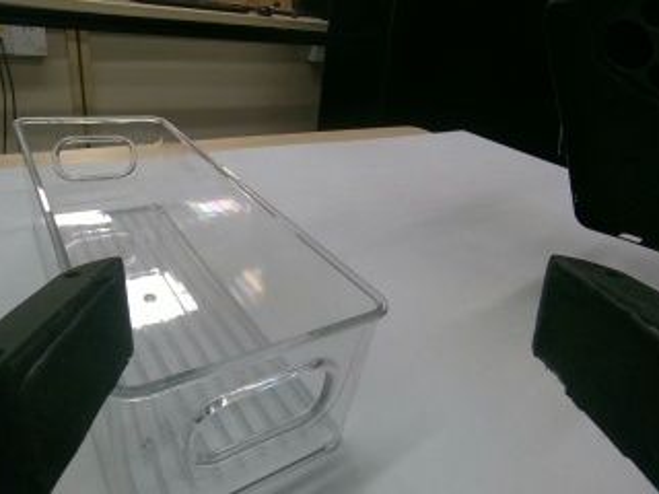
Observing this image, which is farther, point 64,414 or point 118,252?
point 118,252

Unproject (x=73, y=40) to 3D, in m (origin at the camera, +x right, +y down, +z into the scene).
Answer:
(-0.774, -0.626, 1.272)

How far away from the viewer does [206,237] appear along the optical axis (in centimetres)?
28.9

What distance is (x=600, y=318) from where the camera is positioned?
0.081m

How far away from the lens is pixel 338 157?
1.799ft

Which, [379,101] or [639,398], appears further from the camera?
[379,101]

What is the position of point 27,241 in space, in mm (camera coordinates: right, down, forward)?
(-207, -4, 286)

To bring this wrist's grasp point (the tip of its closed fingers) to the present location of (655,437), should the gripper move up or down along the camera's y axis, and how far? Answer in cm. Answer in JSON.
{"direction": "down", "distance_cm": 2.1}

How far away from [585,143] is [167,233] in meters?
0.289

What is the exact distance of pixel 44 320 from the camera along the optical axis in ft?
0.214

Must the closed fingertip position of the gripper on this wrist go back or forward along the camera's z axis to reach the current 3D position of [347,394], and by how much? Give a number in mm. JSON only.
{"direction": "forward", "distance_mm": 61}

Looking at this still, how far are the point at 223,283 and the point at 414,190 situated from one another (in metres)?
0.274

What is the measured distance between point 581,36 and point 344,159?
0.999ft

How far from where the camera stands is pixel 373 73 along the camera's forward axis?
1.656 metres

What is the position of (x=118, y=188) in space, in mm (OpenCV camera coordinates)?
(-163, -45, 330)

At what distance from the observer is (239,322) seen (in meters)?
0.252

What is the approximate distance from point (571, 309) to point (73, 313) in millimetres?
89

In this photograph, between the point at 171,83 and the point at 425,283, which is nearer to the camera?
the point at 425,283

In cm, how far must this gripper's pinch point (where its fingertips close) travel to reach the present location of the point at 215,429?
11.1

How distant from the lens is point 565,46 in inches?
10.83

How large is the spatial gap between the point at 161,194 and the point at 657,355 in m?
0.335

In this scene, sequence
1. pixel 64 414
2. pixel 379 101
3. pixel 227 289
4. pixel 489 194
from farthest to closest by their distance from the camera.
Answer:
1. pixel 379 101
2. pixel 489 194
3. pixel 227 289
4. pixel 64 414

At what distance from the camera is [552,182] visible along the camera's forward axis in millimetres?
581

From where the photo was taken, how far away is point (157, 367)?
0.701 feet

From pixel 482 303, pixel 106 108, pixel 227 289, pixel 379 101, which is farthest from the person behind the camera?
pixel 379 101

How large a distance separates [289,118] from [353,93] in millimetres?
452

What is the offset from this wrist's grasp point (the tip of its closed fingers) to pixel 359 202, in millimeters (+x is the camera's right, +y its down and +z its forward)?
(29, -50, 321)
